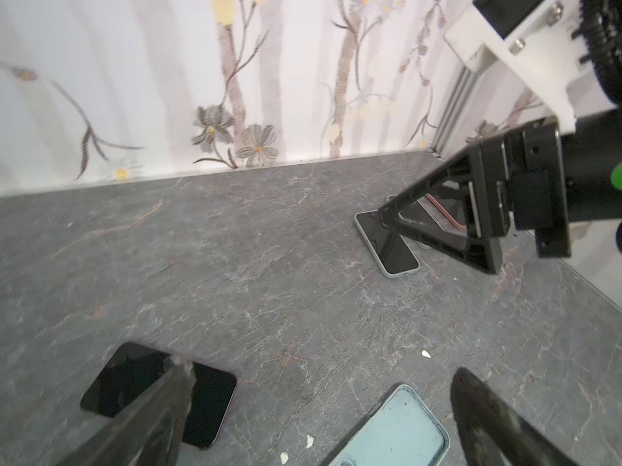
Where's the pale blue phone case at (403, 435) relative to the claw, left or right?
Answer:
right
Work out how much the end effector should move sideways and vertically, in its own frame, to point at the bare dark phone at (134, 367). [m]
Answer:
left by 0.211 m, down by 0.178 m
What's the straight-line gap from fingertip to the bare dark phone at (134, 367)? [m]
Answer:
around 0.311 m
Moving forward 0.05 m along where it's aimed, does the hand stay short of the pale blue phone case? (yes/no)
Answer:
yes
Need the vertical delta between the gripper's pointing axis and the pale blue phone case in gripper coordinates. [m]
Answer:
down by 0.246 m
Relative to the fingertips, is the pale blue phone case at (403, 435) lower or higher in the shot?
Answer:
lower
